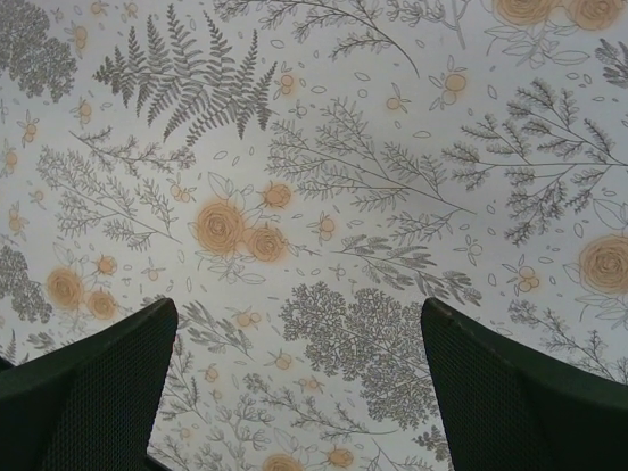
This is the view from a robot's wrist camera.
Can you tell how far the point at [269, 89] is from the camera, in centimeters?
33.3 cm
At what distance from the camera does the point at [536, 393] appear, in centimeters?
7.7 cm
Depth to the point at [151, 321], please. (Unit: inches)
4.9 in
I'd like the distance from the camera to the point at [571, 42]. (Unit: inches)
11.1 in
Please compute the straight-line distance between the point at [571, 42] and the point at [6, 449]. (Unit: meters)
0.336 m
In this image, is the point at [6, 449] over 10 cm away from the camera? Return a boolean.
False
